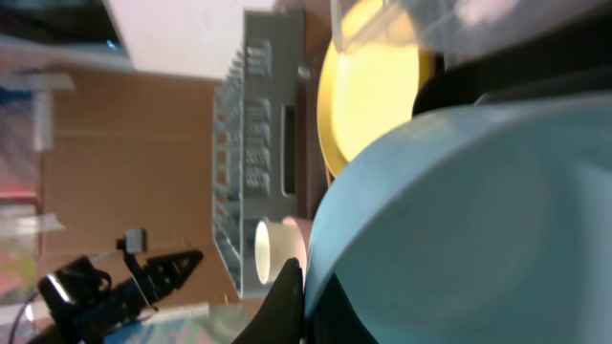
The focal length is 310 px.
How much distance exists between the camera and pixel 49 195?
94.2cm

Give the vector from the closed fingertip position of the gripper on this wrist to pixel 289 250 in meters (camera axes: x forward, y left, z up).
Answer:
(0.275, 0.016, -0.061)

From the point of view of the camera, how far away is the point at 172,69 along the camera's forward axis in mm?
1047

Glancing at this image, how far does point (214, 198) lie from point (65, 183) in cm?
47.5

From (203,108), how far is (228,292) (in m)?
0.66

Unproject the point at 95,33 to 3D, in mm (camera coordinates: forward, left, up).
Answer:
(968, 656, 432)

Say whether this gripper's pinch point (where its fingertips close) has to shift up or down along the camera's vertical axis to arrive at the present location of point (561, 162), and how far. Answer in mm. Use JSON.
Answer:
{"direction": "up", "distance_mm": 38}

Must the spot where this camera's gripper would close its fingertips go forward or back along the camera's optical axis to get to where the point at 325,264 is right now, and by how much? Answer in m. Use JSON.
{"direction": "back", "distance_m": 0.019}

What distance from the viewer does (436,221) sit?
0.419 ft

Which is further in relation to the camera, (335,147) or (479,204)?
(335,147)

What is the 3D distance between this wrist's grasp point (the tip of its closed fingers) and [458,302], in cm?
8.0

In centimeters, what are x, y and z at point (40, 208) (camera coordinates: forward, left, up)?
(93.2, 79.7, -11.6)

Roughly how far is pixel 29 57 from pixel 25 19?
10.9cm

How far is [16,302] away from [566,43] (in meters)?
1.29

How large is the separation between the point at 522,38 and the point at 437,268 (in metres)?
0.14

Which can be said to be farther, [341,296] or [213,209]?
[213,209]

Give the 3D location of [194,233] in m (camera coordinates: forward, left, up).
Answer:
(1.051, 0.369, -0.213)

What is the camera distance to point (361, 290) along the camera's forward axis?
0.13 metres

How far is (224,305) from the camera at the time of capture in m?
1.11

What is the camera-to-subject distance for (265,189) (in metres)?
0.50

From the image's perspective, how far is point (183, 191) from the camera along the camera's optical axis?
3.440 feet

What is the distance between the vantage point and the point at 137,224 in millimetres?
1005

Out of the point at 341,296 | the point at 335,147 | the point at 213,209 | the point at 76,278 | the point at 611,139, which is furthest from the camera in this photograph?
the point at 213,209

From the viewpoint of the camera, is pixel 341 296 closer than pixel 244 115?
Yes

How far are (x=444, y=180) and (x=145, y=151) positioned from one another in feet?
3.54

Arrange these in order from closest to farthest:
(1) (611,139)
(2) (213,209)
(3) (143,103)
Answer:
(1) (611,139) < (2) (213,209) < (3) (143,103)

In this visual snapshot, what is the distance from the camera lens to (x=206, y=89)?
1.10 metres
